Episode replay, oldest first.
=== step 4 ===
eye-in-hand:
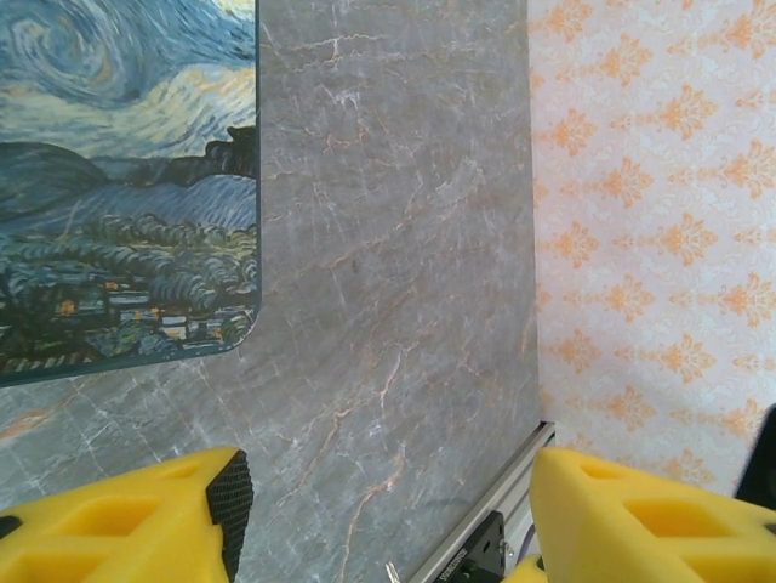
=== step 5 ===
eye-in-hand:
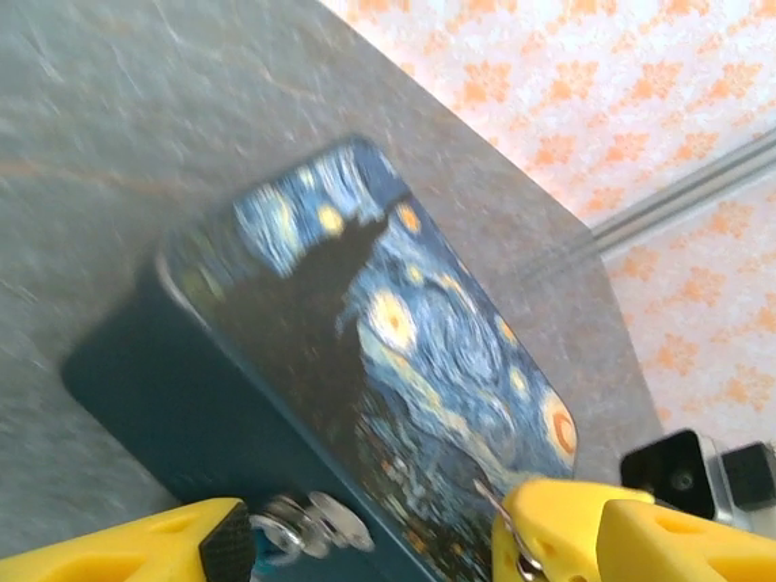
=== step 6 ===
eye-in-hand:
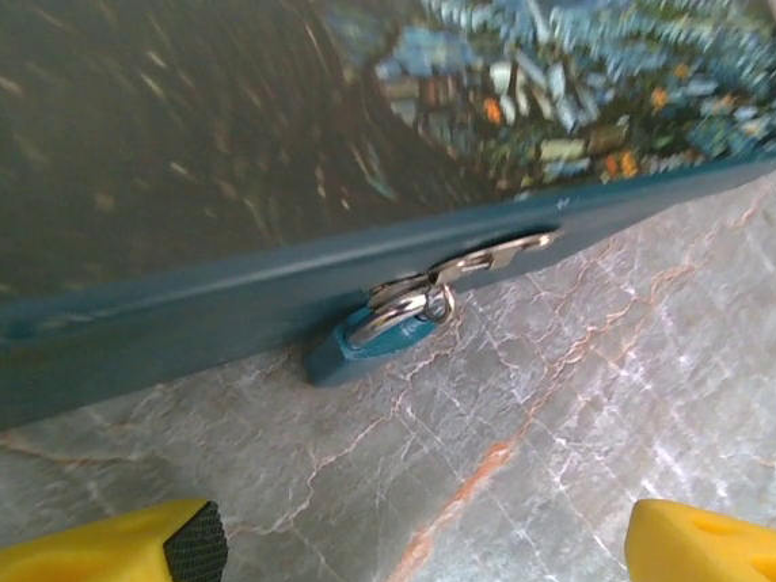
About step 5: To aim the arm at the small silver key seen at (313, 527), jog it 3.2 centimetres left and 4.8 centimetres down.
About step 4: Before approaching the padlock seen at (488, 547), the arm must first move 9.4 centimetres right and 33.4 centimetres down.
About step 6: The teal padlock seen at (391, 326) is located 3.5 centimetres from the end effector's fingertips.
